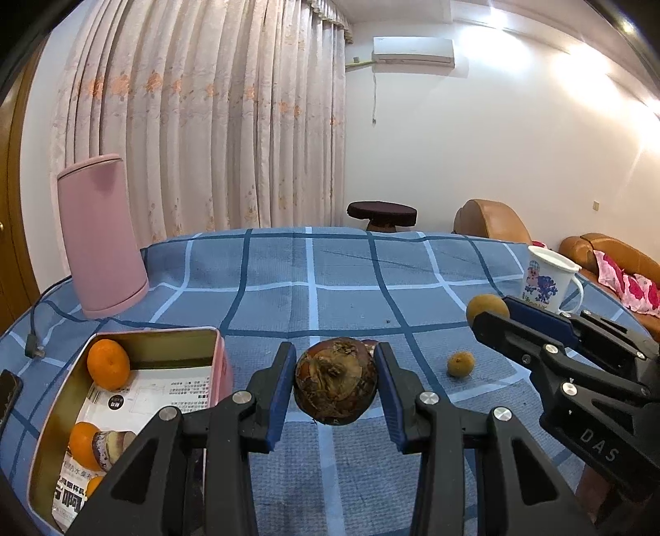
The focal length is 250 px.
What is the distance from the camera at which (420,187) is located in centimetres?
231.5

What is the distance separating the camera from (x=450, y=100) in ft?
5.870

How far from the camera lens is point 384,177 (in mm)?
2398

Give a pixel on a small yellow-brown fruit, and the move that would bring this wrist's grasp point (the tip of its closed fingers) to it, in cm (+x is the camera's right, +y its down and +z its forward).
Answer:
(461,364), offset (11.9, 3.9, 7.5)

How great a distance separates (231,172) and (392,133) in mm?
1749

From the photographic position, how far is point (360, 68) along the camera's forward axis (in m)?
1.916

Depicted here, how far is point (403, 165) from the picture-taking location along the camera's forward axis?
2.286 metres

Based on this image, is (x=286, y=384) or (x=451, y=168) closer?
(x=286, y=384)

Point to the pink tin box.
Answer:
[62, 412]

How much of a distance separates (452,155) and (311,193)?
1.439 m

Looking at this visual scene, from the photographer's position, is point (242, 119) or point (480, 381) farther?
point (242, 119)

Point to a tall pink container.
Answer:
[101,239]

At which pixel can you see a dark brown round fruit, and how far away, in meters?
(335, 379), 0.099 meters

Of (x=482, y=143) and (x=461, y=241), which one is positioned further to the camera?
(x=482, y=143)

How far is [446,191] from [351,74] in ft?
5.231

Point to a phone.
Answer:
[8, 396]

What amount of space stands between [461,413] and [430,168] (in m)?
2.608

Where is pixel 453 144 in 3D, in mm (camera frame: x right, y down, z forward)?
(1183, -1360, 2000)

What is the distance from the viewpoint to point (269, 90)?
3.857 feet

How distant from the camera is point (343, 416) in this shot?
9.7 centimetres

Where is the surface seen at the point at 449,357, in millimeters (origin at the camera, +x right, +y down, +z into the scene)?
(121, 77, 238)

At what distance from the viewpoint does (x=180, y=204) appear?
98.6cm

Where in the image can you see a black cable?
(31, 344)
